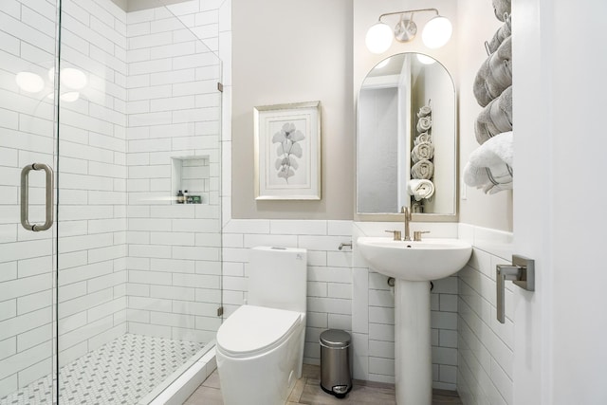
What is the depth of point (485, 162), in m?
0.882
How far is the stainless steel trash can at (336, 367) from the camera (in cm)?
165.1
